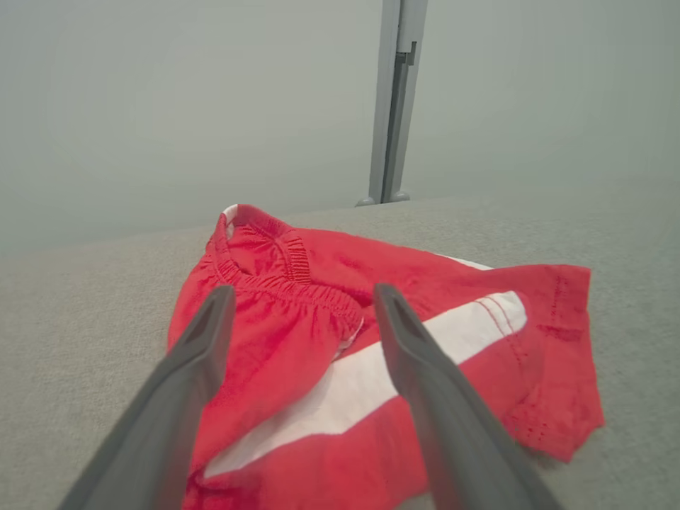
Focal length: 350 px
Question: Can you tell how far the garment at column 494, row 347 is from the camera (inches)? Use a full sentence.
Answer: From where the picture was taken, the garment at column 494, row 347 is about 6.6 inches away.

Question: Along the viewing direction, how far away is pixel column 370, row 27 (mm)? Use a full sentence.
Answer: Pixel column 370, row 27 sits 543 millimetres from the camera.

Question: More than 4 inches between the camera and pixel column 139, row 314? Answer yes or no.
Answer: Yes

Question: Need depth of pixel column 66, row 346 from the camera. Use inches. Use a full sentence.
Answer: Measured from the camera, pixel column 66, row 346 is 8.2 inches away.

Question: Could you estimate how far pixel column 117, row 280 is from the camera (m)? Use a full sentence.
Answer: Along the camera's viewing axis, pixel column 117, row 280 is 0.271 metres out.

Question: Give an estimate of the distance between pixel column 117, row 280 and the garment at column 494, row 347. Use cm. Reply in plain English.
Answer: Straight-line distance, pixel column 117, row 280 to the garment at column 494, row 347: 27.3 centimetres.

